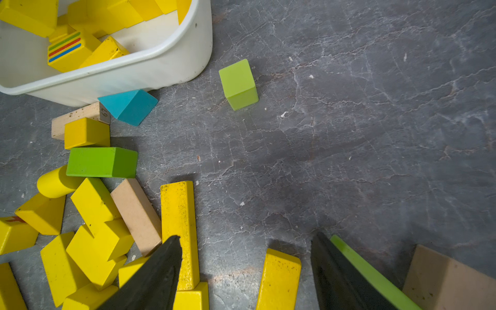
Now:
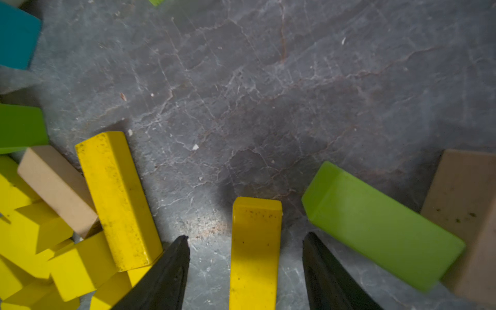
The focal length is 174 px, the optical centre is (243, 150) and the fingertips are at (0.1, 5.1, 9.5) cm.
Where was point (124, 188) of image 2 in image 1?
[188, 223]
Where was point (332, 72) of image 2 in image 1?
[342, 175]
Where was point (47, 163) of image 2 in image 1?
[135, 192]
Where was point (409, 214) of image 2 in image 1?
[395, 290]
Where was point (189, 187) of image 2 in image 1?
[231, 232]
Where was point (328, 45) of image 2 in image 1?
[340, 158]
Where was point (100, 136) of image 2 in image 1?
[181, 183]
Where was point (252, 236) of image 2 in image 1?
[277, 281]
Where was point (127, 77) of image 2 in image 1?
[204, 147]
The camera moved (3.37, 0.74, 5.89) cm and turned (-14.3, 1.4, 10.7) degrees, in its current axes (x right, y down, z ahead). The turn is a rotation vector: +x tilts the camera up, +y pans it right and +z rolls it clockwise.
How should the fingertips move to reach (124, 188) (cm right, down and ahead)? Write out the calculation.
Same point in image 1: (188, 223)
Lens distortion: small
With the camera's turn undone = (188, 223) rotated by (14.3, -1.4, -10.7) degrees = (197, 185)
Shift in x = 197 - 124 = 73 px
Pixels from centre = 197 - 243 = -46 px
Depth = (focal length * move right - pixels from centre * move ahead) / shift = (174 * 3.37 - (-46) * 5.89) / 73 = (586.38 - (-270.94)) / 73 = 857.32 / 73 = 11.7 cm
Right of the camera ≈ -8.0 cm
Down from the camera ≈ 2.4 cm
Offset = (right, down, depth) - fingertips = (-8.0, 2.4, 11.7) - (0.1, 5.1, 9.5) = (-8.1, -2.7, 2.2) cm
Between the fingers? no
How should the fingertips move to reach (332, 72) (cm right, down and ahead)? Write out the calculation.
Same point in image 1: (342, 175)
Lens distortion: small, but non-square pixels can throw off triangulation
Estimated depth ≈ 10.4 cm
Right of the camera ≈ 5.3 cm
Down from the camera ≈ -4.3 cm
Offset = (right, down, depth) - fingertips = (5.3, -4.3, 10.4) - (0.1, 5.1, 9.5) = (5.2, -9.4, 0.9) cm
Between the fingers? no
